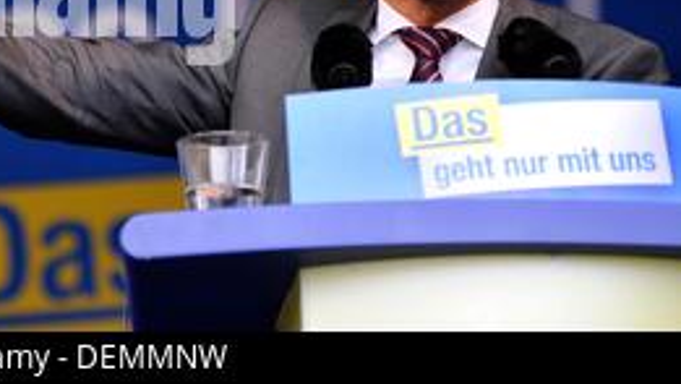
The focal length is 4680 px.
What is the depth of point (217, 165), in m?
4.12
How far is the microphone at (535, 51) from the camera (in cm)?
473.4
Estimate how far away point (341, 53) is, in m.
4.68
